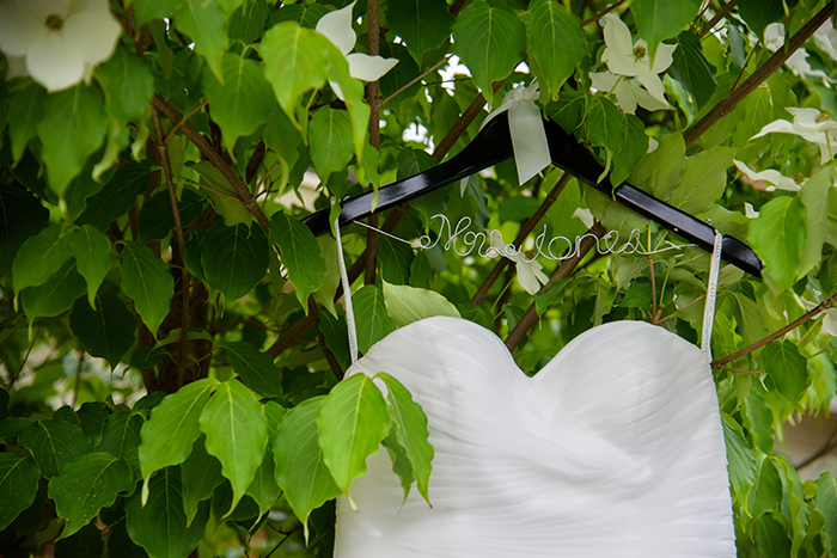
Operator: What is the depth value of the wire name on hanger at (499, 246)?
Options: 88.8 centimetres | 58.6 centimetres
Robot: 88.8 centimetres
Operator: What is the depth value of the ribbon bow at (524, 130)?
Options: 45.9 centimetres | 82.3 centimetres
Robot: 82.3 centimetres
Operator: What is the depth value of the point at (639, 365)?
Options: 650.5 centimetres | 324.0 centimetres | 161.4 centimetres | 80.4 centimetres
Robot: 80.4 centimetres
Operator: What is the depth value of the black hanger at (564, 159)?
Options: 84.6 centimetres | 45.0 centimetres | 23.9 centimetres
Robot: 84.6 centimetres
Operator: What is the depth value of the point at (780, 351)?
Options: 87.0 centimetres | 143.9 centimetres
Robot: 87.0 centimetres
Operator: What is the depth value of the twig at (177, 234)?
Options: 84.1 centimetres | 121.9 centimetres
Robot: 84.1 centimetres
